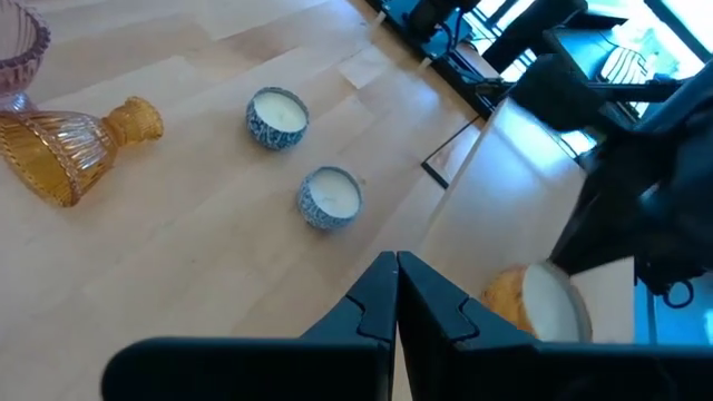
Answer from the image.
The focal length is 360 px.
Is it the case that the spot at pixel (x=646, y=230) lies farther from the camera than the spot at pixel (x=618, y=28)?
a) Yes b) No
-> b) No
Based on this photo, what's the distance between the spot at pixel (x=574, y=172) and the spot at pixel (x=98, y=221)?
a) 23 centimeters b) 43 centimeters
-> b) 43 centimeters
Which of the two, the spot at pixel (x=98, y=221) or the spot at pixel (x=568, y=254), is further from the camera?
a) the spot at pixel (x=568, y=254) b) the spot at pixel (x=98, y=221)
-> b) the spot at pixel (x=98, y=221)
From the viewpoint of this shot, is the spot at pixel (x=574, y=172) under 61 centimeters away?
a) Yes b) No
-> a) Yes
